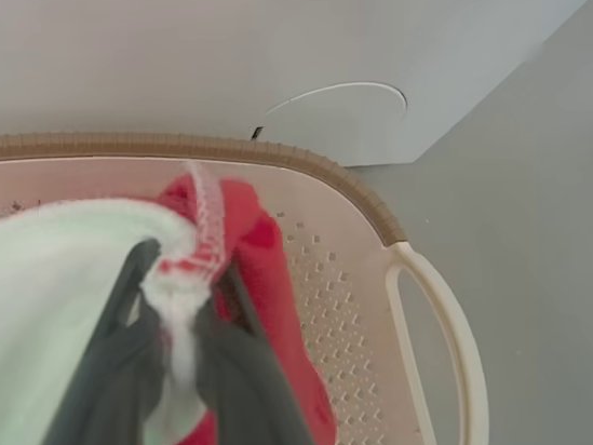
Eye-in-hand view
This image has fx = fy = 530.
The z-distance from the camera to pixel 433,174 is 21.0in.
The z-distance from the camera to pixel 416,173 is 20.8in.
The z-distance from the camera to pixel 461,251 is 20.3in.
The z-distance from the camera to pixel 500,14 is 11.2in.
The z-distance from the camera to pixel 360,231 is 12.5in.
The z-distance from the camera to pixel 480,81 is 13.6in.
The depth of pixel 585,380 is 20.4in.
